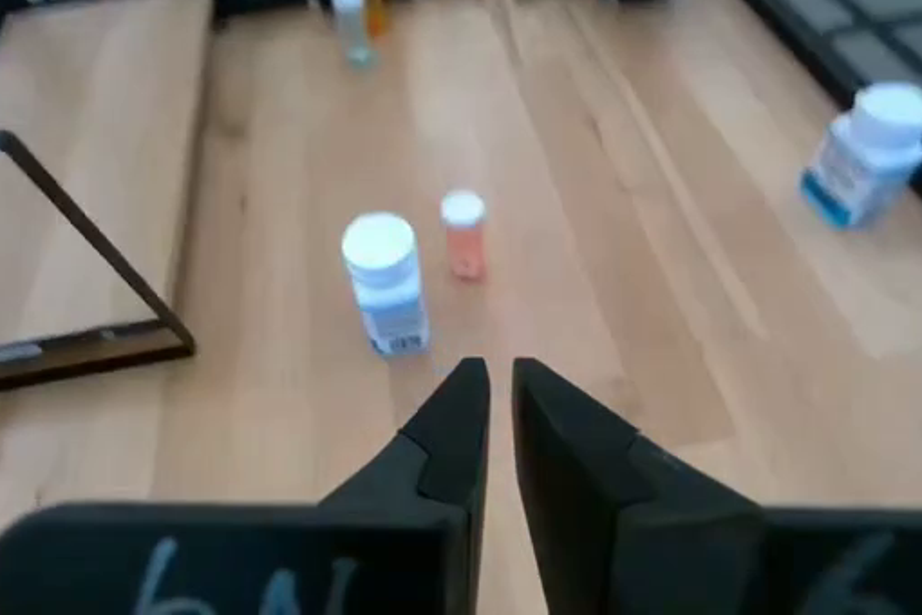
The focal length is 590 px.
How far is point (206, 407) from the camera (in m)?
0.36
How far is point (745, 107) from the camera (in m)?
0.48
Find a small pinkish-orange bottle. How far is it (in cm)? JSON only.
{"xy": [465, 210], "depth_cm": 34.9}
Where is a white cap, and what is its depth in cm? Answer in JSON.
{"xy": [893, 107], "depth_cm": 34.5}
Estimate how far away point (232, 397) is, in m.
0.36
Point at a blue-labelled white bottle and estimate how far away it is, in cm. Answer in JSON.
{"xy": [870, 156], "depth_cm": 35.5}
